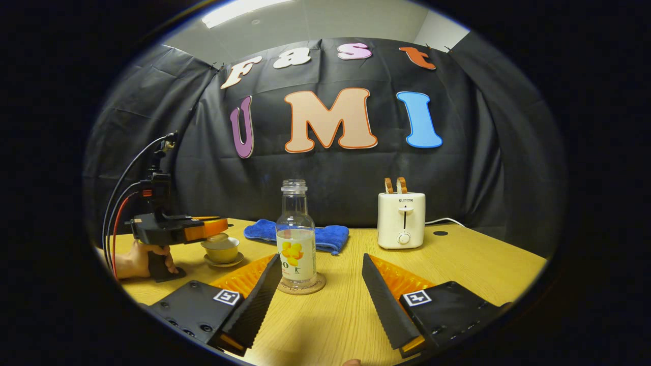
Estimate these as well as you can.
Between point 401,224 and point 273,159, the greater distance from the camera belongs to point 273,159.
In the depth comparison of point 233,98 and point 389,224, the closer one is point 389,224.
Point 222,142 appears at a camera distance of 80.6 centimetres.
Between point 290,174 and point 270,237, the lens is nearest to point 270,237.
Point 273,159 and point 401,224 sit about 63.4 centimetres from each other.
